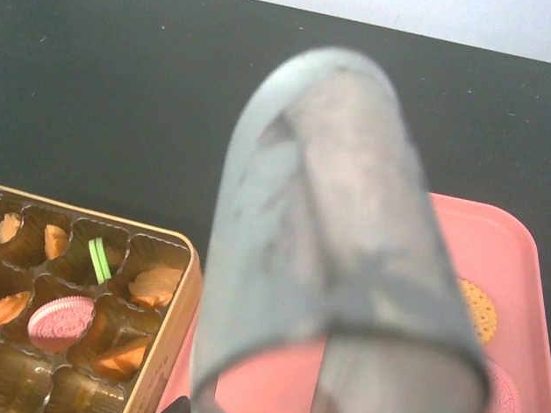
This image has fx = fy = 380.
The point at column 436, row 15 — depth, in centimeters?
About 46.0 cm.
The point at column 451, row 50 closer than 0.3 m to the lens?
Nope.
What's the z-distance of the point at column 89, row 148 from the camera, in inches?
About 13.9 in.
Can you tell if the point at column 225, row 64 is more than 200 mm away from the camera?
Yep.
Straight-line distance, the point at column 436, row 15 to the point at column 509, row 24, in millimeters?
About 78 mm.
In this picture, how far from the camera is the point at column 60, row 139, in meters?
About 0.359 m.
